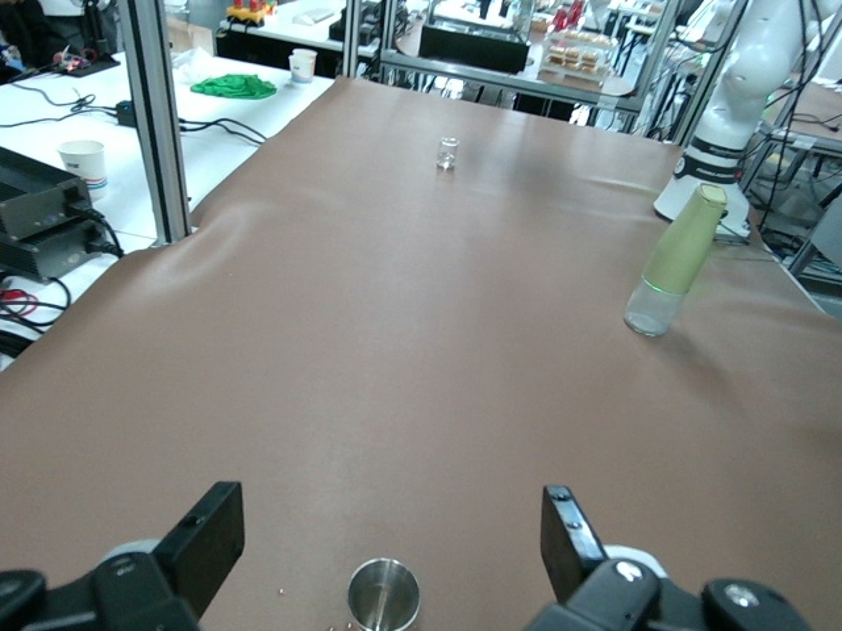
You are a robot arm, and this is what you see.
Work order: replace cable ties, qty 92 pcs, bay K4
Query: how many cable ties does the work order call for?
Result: 92 pcs
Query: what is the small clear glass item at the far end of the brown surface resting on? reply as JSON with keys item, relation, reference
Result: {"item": "small clear glass item", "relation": "on", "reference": "brown surface"}
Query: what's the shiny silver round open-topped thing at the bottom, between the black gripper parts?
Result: a metal cup
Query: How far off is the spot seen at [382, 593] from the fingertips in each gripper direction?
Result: 0.7 inches to the left, 5.3 inches down and 6.5 inches forward.
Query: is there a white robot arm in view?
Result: Yes, a white robot arm is in view at the upper right.
